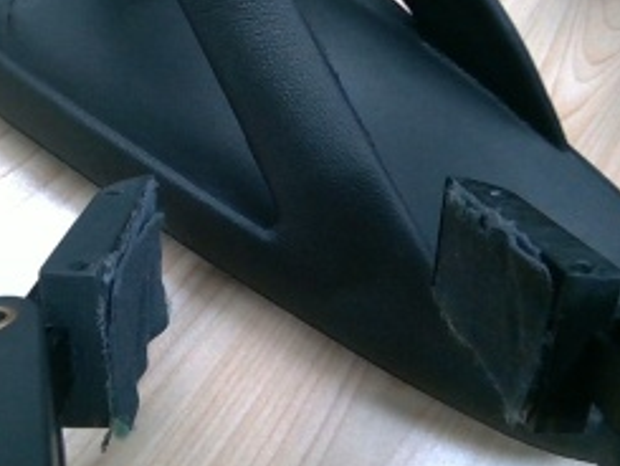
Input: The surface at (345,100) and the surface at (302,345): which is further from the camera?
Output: Between the surface at (345,100) and the surface at (302,345), the object deeper in the scene is the surface at (302,345).
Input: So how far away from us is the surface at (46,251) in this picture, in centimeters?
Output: From where the picture was taken, the surface at (46,251) is about 13.3 cm away.
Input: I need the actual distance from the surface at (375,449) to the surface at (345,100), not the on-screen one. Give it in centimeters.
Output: Straight-line distance, the surface at (375,449) to the surface at (345,100): 9.0 cm.
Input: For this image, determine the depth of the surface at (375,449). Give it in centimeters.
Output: The z-distance from the camera to the surface at (375,449) is 14.8 cm.
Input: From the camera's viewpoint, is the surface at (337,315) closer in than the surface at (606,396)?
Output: no
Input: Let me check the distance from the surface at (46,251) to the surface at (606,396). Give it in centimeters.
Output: The 3D distance between the surface at (46,251) and the surface at (606,396) comes to 12.1 cm.
